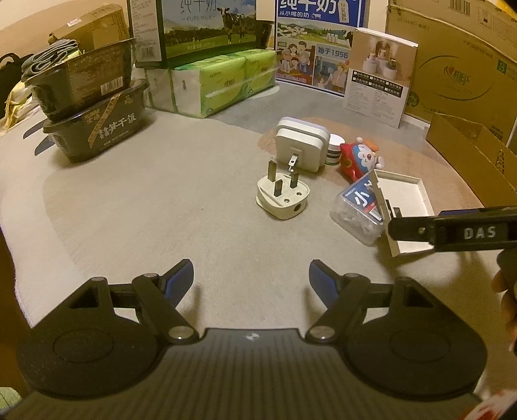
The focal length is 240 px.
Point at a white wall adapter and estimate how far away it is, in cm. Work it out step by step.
Location: (282, 196)
Edges: (260, 180), (305, 205)
Size in pixels = √((305 − 260)² + (205 − 180)²) = 51 px
Actual size ≈ 5.3 cm
Distance = focal length × actual size ÷ size in pixels = 240 × 5.3 ÷ 51 = 24.9 cm
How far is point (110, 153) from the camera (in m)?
0.33
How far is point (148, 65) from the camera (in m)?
0.38
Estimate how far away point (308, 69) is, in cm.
52.5
